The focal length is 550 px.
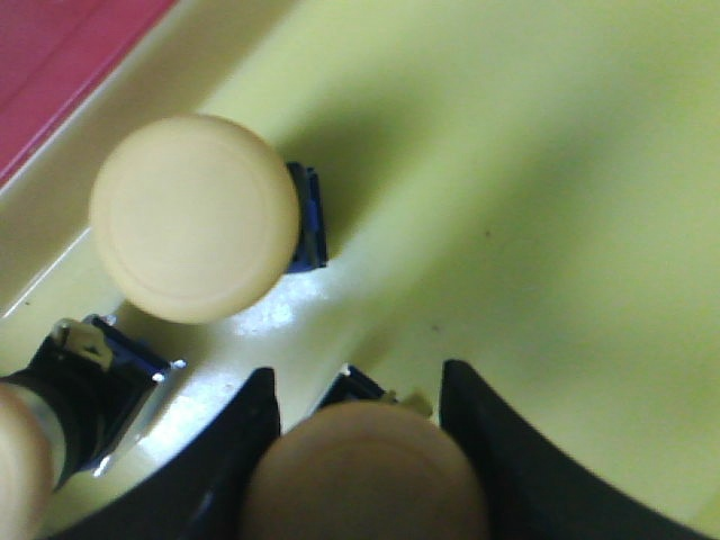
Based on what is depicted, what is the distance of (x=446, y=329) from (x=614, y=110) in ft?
0.281

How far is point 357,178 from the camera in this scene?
6.96 inches

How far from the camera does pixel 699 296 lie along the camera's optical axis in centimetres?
17.4

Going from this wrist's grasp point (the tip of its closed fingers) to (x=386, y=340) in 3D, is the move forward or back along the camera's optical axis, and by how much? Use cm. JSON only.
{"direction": "forward", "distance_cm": 6.1}

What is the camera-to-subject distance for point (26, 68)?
150 mm

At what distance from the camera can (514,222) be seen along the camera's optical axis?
0.175 metres

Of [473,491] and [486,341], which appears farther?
[486,341]

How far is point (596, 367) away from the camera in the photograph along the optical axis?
17.5 centimetres

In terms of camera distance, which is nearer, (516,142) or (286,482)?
(286,482)

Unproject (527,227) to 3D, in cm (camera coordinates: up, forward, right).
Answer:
(0.9, 17.5, 5.4)

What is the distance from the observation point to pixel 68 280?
179 millimetres

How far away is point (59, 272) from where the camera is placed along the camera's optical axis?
0.178m

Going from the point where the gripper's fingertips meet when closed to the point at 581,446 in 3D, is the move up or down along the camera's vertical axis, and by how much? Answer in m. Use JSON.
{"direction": "down", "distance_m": 0.027}

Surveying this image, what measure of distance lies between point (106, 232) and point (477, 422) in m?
0.073

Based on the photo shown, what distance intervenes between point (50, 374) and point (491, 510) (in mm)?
109

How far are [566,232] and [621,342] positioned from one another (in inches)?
1.52

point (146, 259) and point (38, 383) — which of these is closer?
point (146, 259)

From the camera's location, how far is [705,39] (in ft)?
0.567

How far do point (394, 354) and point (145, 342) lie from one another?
0.080 m

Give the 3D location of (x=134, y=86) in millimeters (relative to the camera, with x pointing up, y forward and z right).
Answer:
(47, 155, -62)

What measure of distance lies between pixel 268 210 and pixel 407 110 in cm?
9.0

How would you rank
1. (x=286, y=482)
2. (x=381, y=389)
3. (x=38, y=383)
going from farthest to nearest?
1. (x=381, y=389)
2. (x=38, y=383)
3. (x=286, y=482)

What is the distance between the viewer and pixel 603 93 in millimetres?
174

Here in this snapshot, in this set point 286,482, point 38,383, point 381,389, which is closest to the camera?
point 286,482

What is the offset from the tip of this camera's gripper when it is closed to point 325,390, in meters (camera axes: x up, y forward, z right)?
(-0.011, 0.062, -0.013)

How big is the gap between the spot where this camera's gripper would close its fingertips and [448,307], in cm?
6.8

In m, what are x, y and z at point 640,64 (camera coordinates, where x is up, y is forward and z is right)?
(0.060, 0.173, 0.088)
